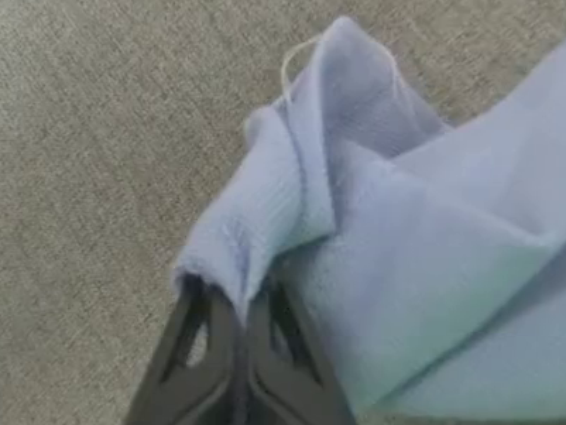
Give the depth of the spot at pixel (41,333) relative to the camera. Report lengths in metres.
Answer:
0.173 m
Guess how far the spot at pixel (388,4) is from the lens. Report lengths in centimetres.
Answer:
16.2 cm
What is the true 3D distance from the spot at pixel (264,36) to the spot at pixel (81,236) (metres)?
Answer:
0.067 m
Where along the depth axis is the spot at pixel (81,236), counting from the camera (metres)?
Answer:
0.173 m
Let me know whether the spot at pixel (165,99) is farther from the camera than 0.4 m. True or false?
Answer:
false
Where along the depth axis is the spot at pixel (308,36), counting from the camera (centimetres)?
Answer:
16.5 cm
